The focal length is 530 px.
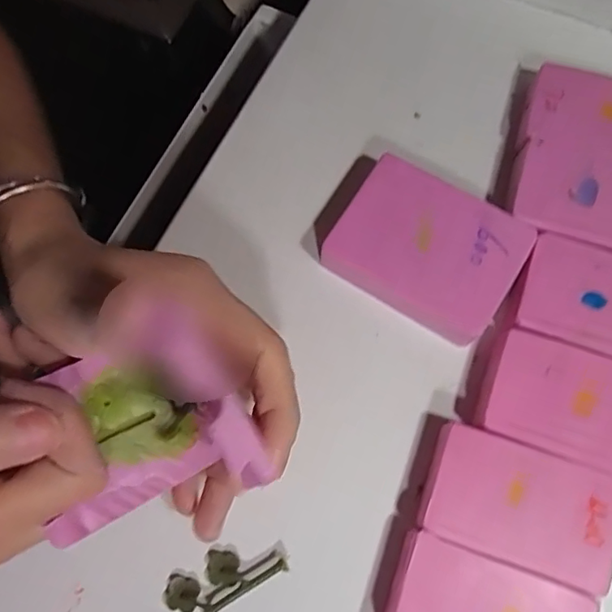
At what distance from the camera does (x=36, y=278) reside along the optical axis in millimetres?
180

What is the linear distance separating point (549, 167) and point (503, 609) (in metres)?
0.186

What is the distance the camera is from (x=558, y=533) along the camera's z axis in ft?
0.674

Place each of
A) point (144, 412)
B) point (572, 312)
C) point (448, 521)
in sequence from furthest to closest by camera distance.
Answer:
point (572, 312)
point (448, 521)
point (144, 412)

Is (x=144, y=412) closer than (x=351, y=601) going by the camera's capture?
Yes

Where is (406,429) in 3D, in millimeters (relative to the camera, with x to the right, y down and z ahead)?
(43, 54, 233)

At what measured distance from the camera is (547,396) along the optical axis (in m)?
0.221

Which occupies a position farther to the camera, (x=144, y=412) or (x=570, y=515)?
(x=570, y=515)

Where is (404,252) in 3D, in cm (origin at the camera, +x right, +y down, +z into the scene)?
(4.3, -2.3, 23.8)

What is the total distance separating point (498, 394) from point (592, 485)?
0.047 m

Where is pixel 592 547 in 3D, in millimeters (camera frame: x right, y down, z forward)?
(107, 91, 205)

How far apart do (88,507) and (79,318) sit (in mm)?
62

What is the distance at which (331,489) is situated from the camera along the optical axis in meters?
0.226

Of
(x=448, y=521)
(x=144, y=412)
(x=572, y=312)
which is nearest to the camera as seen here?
(x=144, y=412)

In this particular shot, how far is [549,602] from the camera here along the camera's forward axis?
0.199m

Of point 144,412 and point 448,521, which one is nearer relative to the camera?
point 144,412

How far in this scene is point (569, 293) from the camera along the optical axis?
0.234 metres

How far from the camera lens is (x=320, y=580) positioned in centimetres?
21.7

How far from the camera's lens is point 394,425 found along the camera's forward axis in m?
0.234

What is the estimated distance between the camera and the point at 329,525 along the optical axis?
22.1 centimetres

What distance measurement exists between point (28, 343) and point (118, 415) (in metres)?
0.044

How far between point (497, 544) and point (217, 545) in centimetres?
11.1

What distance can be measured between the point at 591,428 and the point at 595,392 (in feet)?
0.049
